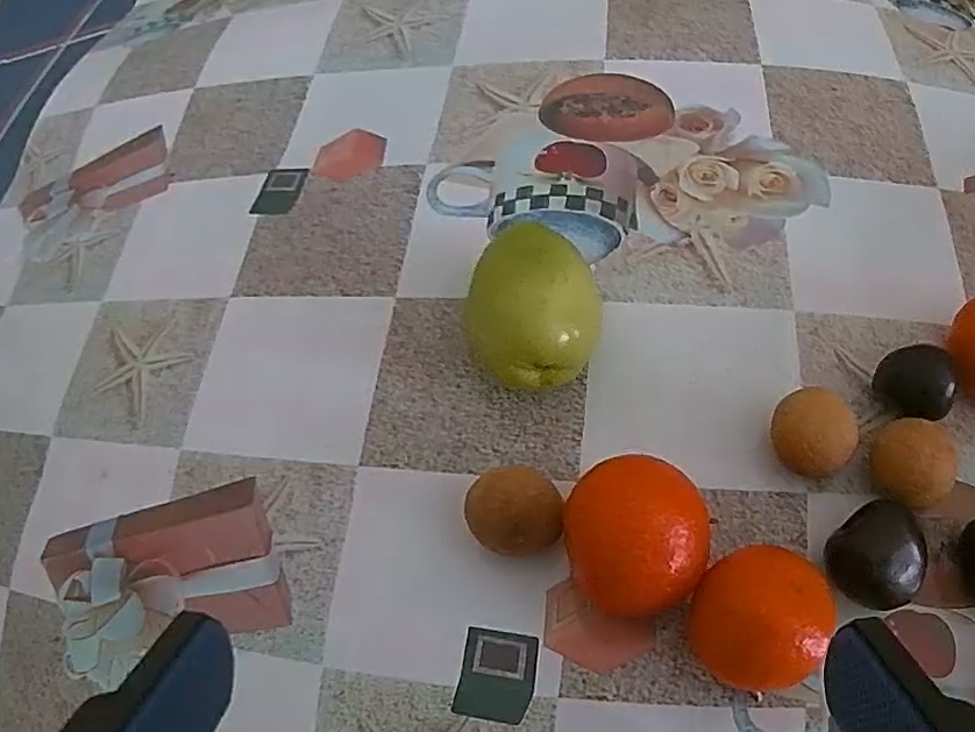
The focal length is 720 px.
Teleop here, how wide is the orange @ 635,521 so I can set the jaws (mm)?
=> 34 millimeters or so.
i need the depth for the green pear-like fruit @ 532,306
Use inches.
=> The green pear-like fruit @ 532,306 sits about 7.6 inches away.
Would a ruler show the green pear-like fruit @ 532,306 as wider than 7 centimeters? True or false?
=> False
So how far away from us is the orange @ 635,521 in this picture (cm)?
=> Its depth is about 16.2 centimeters.
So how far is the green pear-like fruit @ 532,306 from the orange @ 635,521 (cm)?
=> Around 6.6 centimeters, point to point.
